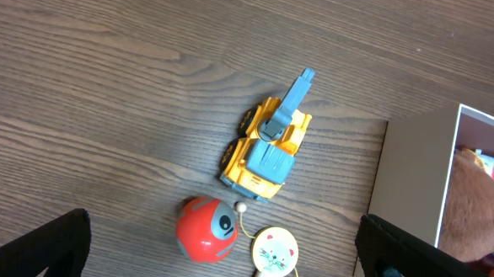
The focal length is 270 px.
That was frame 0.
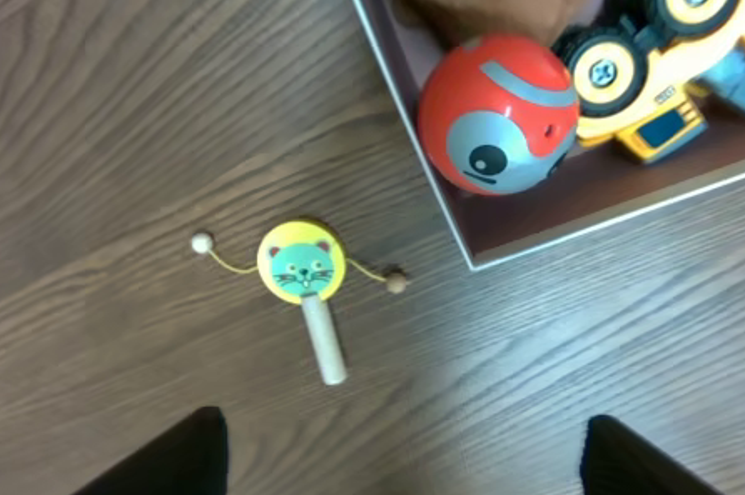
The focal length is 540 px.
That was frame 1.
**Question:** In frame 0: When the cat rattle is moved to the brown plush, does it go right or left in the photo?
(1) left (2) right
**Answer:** 2

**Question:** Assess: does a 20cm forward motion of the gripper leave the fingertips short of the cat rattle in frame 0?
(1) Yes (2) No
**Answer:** 2

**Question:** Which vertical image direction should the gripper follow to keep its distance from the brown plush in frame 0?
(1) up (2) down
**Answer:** 1

